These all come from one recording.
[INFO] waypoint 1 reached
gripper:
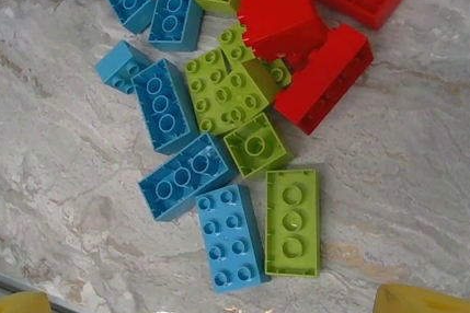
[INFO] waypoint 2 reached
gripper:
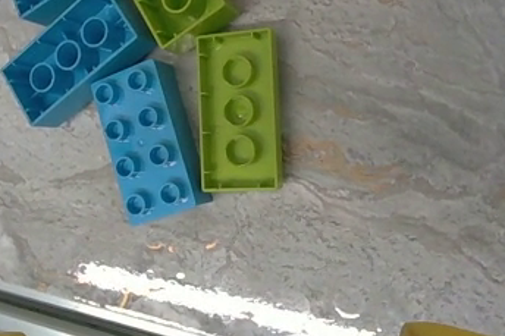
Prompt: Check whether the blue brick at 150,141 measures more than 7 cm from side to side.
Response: No

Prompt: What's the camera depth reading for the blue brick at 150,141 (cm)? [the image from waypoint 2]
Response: 23.6 cm

